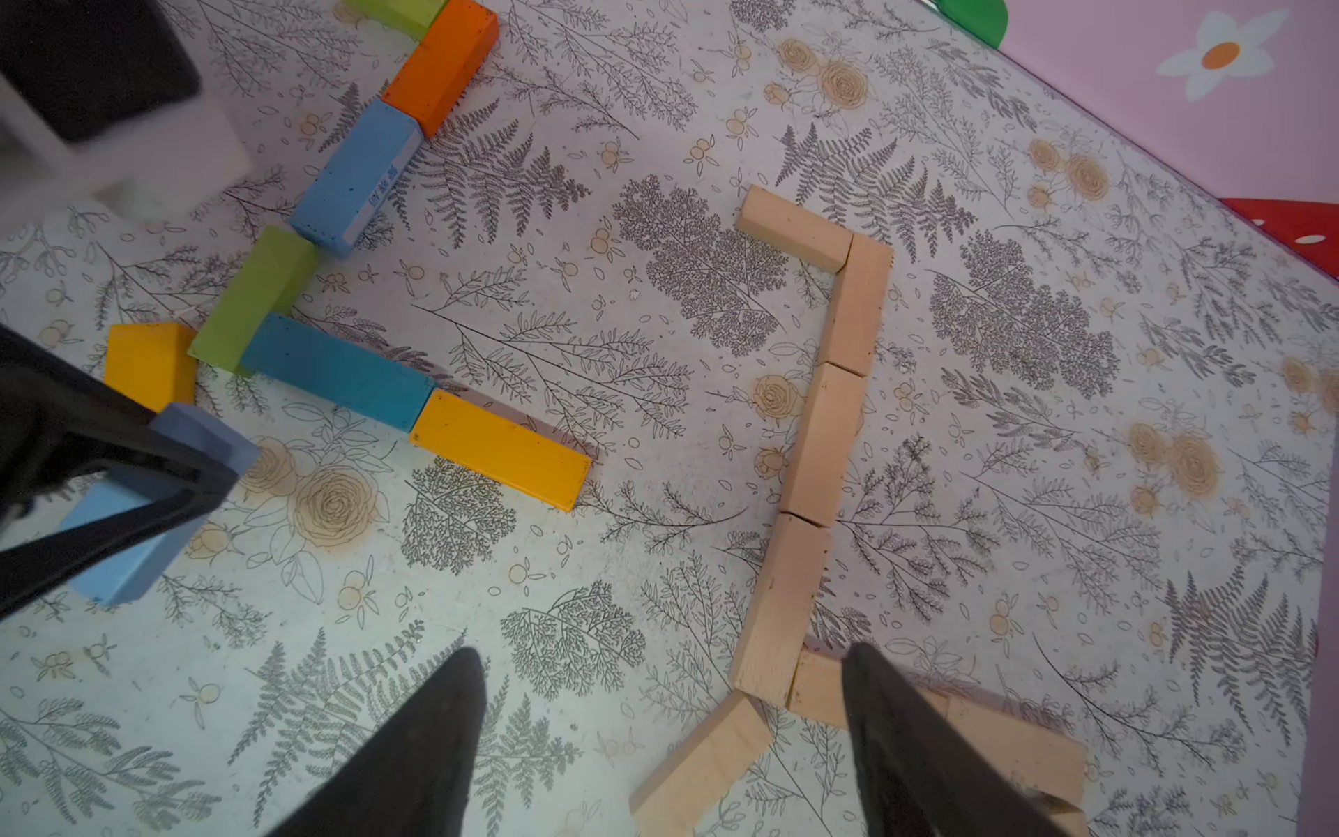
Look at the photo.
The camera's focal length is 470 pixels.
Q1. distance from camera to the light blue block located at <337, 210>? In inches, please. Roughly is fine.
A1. 10 inches

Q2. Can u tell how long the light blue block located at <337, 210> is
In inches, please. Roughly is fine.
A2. 3 inches

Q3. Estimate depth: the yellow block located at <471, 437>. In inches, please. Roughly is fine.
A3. 10 inches

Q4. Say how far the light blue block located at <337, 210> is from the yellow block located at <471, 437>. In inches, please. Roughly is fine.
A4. 6 inches

